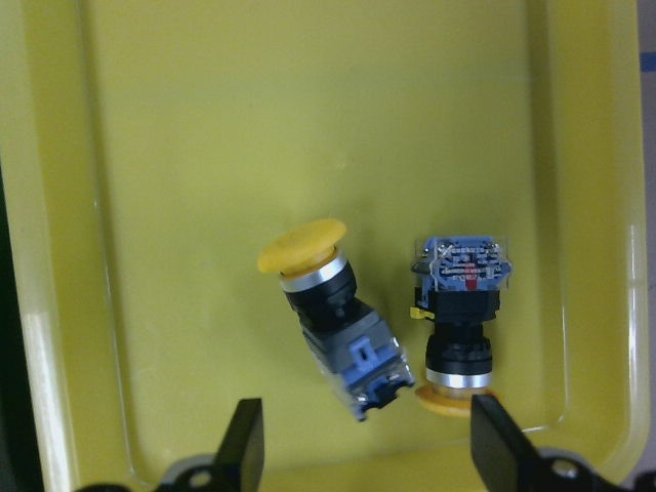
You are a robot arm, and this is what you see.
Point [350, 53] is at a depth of 0.217 m.
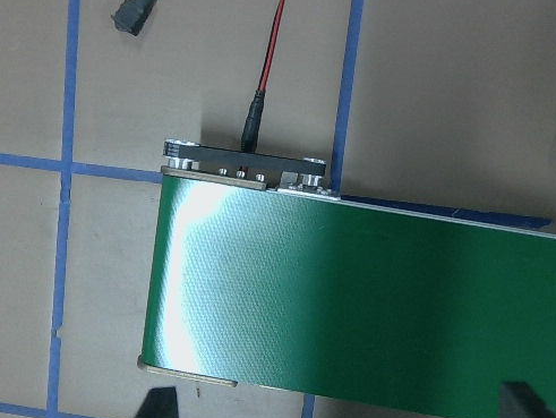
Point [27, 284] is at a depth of 0.491 m.
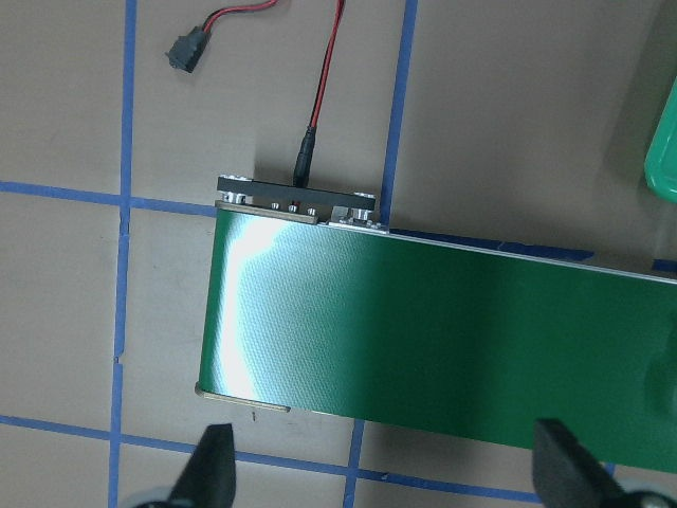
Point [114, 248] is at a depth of 0.460 m.
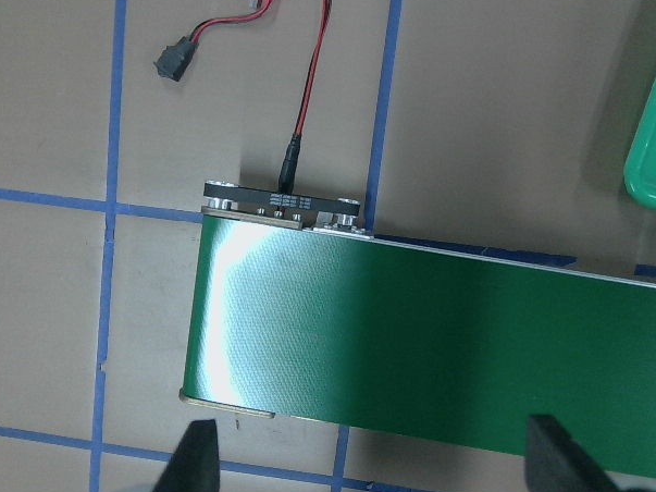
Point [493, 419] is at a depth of 0.389 m.
